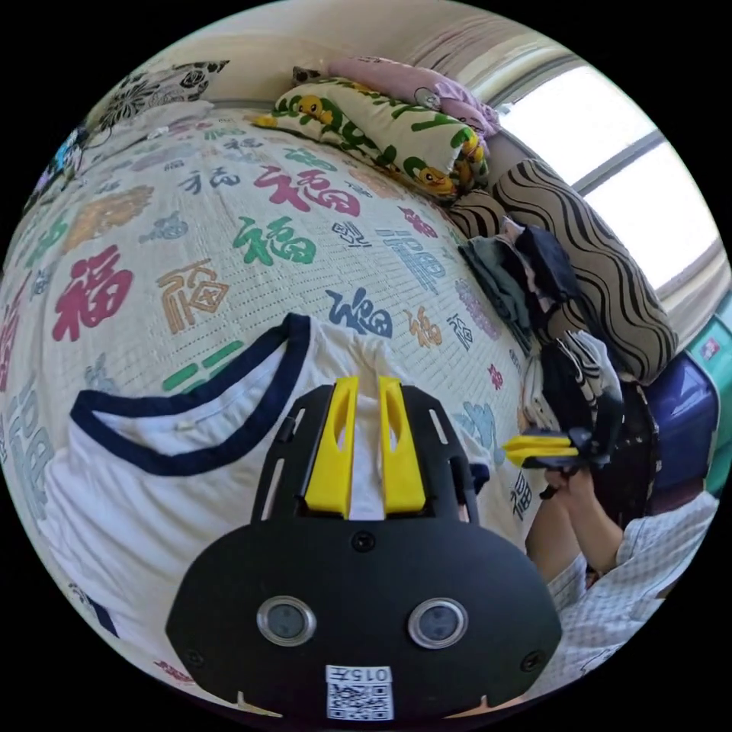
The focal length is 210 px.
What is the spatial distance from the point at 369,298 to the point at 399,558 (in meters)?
0.315

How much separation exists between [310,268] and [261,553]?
0.314m

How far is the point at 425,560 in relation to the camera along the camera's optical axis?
4.0 centimetres

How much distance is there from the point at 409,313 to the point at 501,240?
570 mm

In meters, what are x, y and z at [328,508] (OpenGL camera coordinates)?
(-0.013, -0.043, -0.060)

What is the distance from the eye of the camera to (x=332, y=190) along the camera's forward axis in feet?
1.308

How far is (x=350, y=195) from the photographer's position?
0.428m

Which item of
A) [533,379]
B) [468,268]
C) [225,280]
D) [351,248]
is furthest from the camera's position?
[468,268]

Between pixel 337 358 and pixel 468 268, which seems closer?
pixel 337 358

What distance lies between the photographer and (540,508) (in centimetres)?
40.5

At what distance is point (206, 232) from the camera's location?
0.216 metres

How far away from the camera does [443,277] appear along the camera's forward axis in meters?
0.474

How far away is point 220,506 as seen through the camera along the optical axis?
0.143m

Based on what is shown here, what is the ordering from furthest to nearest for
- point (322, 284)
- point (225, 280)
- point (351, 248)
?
point (351, 248)
point (322, 284)
point (225, 280)

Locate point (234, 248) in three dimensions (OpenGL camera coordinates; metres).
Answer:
(-0.183, 0.170, -0.230)

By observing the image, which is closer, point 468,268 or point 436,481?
point 436,481

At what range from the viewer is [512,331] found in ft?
1.998

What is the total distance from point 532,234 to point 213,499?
865 mm

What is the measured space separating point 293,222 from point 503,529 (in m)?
0.670

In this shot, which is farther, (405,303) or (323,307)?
(405,303)

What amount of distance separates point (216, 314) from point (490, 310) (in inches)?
26.05

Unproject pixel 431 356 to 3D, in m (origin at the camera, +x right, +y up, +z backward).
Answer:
(0.102, 0.028, -0.336)

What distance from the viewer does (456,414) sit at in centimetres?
31.9
